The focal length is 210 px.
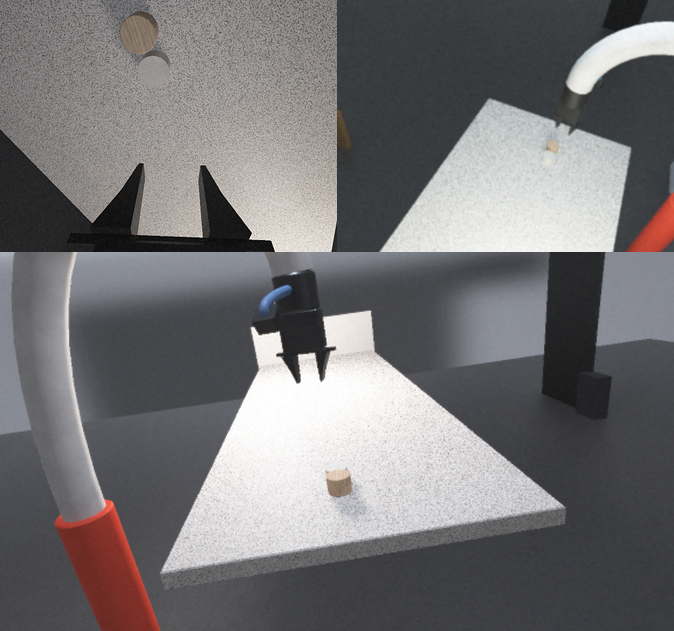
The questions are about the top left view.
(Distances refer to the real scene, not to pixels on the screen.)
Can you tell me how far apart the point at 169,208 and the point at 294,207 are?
0.882 ft

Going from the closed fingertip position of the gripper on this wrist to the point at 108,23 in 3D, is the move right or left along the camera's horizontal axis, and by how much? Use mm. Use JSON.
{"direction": "left", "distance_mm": 77}

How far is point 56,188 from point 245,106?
6.561ft

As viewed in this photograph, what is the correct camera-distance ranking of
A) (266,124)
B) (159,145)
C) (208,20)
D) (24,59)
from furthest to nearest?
(159,145) > (266,124) > (24,59) > (208,20)

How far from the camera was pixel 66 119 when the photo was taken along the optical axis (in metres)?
0.346

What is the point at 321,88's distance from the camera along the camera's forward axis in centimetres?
29.2

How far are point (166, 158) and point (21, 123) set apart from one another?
257 mm

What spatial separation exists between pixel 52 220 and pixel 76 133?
231.6cm

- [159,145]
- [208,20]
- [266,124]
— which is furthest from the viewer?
[159,145]

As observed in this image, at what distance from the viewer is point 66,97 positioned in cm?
32.1

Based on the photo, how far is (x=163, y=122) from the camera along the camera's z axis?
13.37 inches

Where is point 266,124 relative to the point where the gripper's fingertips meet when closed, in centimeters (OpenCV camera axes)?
(15.3, -3.5, 18.1)

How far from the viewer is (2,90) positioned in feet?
1.051

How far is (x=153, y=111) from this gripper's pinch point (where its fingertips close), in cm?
18.8

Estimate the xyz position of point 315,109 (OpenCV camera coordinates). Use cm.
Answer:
(21.7, -2.5, 31.1)

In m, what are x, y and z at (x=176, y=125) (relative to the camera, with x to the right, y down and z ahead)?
(0.013, 0.000, 0.341)

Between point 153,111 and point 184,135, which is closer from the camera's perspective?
point 153,111

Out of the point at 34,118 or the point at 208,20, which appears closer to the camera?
the point at 208,20

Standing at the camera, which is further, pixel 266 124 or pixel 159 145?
pixel 159 145

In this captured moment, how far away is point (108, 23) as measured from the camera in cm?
25.8

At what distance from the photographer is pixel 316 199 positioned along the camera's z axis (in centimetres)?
43.0

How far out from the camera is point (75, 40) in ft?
0.893

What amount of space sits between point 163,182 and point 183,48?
0.868 feet

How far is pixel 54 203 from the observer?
6.570 feet

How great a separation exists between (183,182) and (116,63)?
260mm

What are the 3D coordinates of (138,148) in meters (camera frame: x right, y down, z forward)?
(-0.053, 0.040, 0.374)
